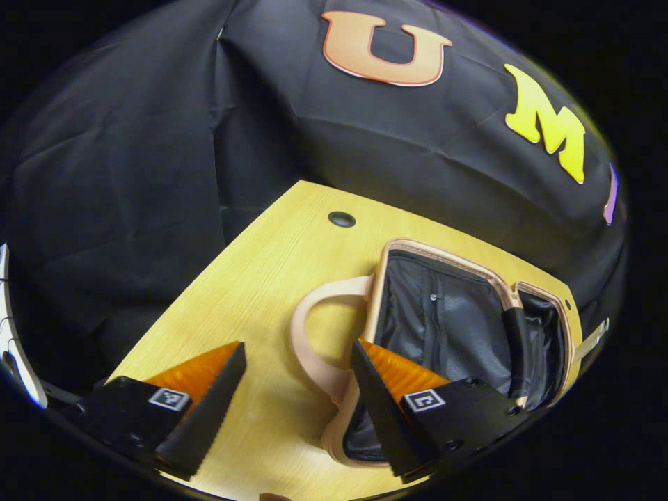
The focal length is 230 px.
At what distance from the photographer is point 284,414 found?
0.123 meters

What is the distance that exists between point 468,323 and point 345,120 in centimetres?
45.1

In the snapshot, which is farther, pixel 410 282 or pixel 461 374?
pixel 410 282

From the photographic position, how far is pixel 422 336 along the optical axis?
7.59 inches

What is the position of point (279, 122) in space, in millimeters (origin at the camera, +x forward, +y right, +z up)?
(402, -111, 326)

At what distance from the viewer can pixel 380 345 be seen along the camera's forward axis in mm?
171

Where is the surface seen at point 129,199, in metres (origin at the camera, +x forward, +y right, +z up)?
(0.299, -0.419, 0.127)

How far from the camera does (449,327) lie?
21.0 cm

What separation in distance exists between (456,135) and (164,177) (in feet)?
2.057

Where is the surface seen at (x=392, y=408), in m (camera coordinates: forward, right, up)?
(0.067, 0.028, -0.074)

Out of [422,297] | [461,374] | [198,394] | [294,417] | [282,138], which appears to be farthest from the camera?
[282,138]

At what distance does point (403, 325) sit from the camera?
19.7 cm

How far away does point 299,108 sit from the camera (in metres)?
0.370

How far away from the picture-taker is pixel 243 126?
41.0 centimetres

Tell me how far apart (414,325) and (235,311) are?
177 millimetres

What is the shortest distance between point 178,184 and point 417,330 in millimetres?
529

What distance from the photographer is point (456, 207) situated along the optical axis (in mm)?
454

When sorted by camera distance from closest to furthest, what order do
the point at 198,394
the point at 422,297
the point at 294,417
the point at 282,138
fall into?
the point at 198,394
the point at 294,417
the point at 422,297
the point at 282,138

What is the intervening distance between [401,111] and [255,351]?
499mm

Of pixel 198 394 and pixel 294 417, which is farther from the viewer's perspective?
pixel 294 417

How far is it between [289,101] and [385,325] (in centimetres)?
48.8

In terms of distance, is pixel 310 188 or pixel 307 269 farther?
pixel 310 188

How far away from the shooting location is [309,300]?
208 millimetres
